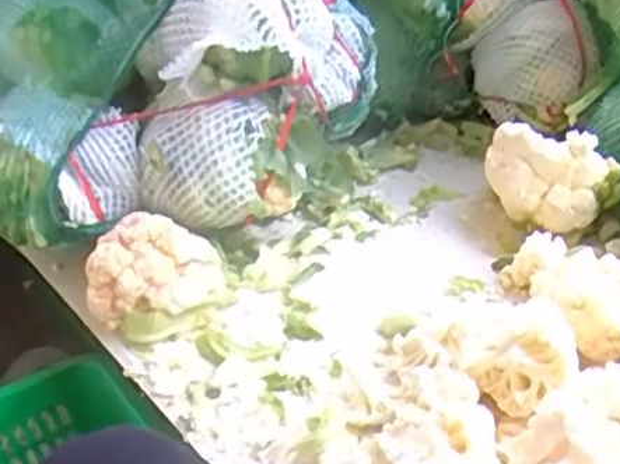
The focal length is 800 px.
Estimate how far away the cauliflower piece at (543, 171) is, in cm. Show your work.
Edge pixels: (484, 165), (617, 165)
Real size ≈ 14.0 cm
Apparent size = 617 − 484 = 133 px
Depth = focal length × real size / apparent size = 800 × 14.0 / 133 = 84.2 cm
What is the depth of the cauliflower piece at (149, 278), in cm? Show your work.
Edge pixels: (85, 277), (229, 277)
Real size ≈ 13.9 cm
Apparent size = 229 − 85 = 144 px
Depth = focal length × real size / apparent size = 800 × 13.9 / 144 = 77.2 cm
